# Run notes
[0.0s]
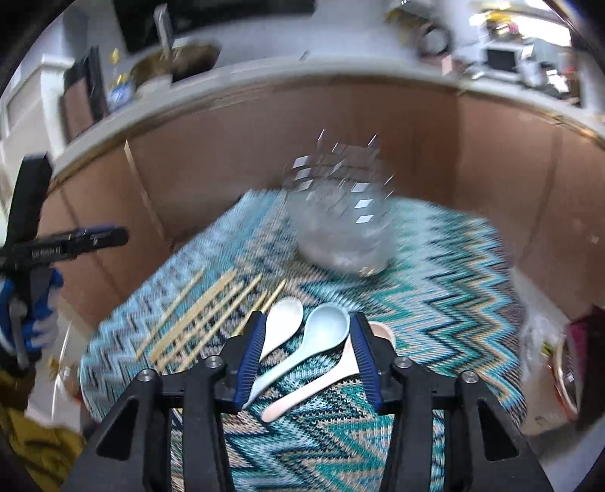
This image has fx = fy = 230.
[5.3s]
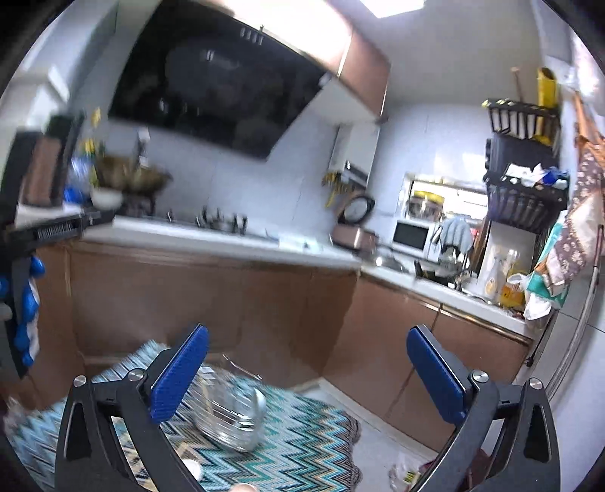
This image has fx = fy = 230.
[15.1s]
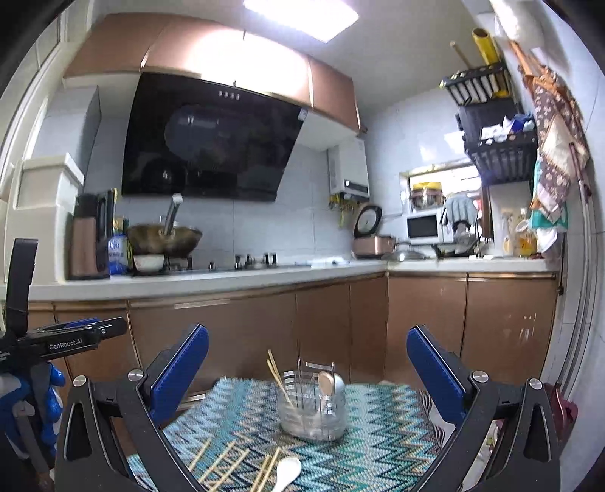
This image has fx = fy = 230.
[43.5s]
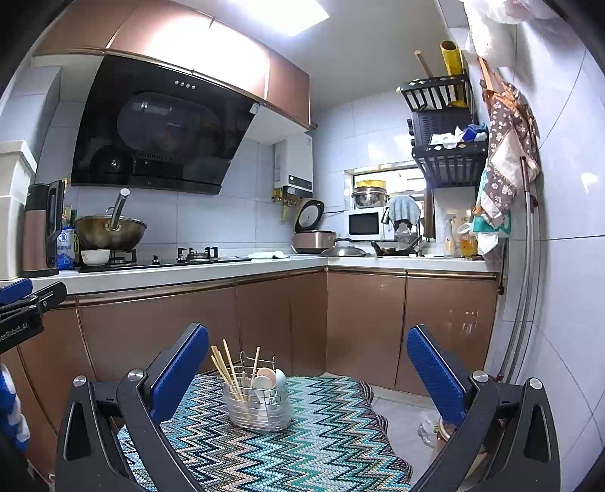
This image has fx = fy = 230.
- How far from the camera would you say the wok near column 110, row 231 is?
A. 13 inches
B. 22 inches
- B. 22 inches
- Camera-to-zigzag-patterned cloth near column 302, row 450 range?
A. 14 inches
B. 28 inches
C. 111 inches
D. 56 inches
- A. 14 inches
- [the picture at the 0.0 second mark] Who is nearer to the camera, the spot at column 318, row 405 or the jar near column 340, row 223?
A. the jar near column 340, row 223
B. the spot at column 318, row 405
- B. the spot at column 318, row 405
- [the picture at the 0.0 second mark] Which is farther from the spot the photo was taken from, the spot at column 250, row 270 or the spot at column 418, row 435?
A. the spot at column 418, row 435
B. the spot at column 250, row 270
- B. the spot at column 250, row 270
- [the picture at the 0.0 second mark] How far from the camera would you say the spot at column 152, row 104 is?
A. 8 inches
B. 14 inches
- B. 14 inches
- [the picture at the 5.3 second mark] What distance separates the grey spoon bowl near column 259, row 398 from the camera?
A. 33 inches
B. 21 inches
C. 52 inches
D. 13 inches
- D. 13 inches
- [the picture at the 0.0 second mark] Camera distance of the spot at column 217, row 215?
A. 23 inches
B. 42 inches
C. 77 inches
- A. 23 inches
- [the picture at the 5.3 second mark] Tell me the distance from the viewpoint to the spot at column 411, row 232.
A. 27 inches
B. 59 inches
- B. 59 inches
